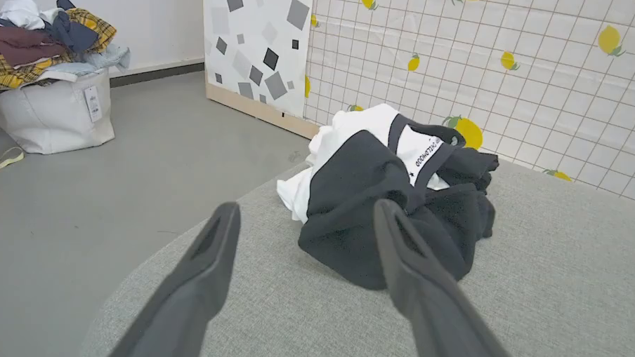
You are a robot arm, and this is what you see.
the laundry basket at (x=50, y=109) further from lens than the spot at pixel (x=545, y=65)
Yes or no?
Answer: Yes
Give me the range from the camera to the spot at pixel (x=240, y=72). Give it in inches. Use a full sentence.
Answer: The spot at pixel (x=240, y=72) appears at a camera distance of 55.8 in.
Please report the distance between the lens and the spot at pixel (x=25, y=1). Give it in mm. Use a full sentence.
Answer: The spot at pixel (x=25, y=1) appears at a camera distance of 1002 mm.
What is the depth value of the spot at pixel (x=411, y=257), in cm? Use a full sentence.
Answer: The depth of the spot at pixel (x=411, y=257) is 10.2 cm.
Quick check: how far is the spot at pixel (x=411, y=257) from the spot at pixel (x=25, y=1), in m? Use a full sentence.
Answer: As the crow flies, the spot at pixel (x=411, y=257) to the spot at pixel (x=25, y=1) is 1.426 m.
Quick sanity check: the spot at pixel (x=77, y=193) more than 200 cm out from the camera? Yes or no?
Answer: No
